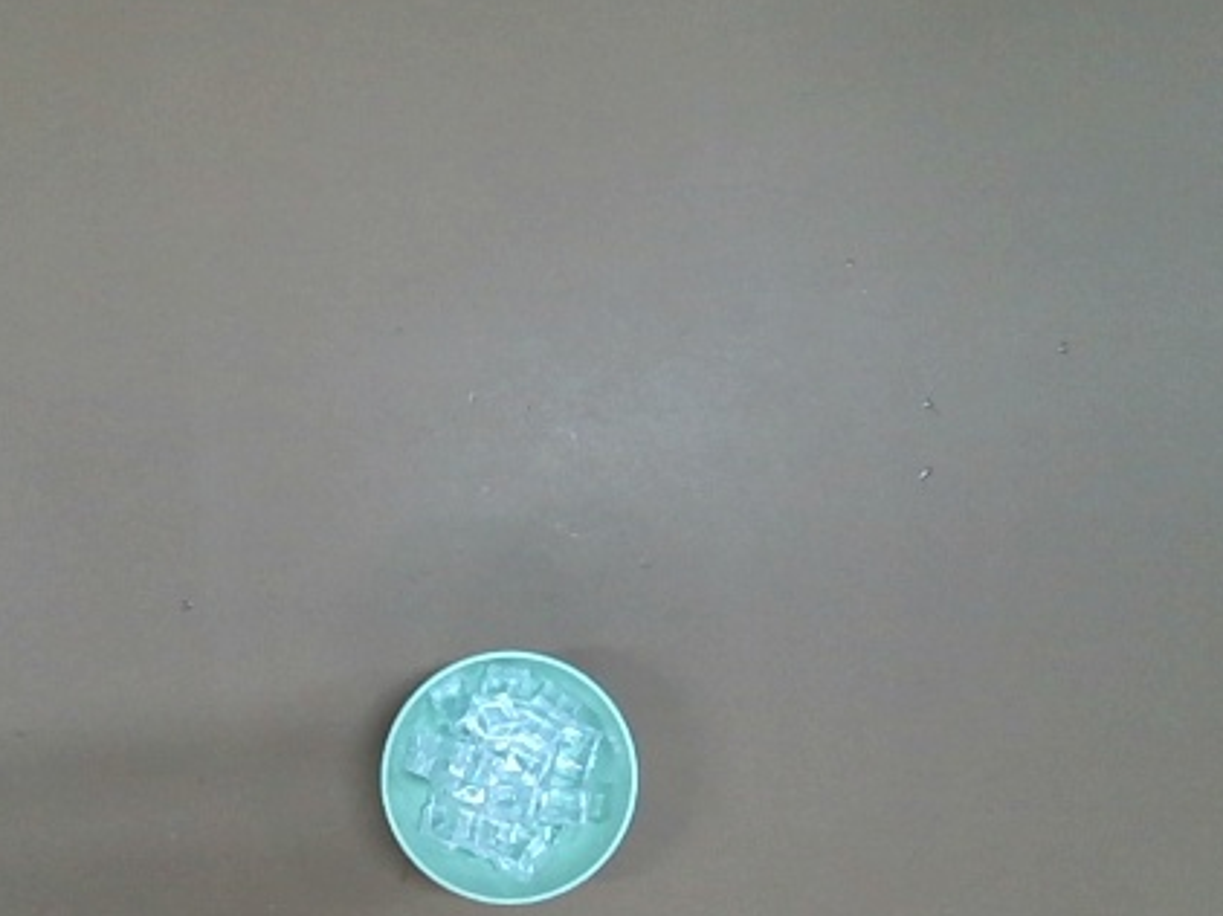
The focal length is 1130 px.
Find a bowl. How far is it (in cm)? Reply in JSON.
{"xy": [407, 792], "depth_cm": 59.4}
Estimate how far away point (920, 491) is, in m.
0.628
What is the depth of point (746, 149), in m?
0.614
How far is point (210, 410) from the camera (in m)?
0.626
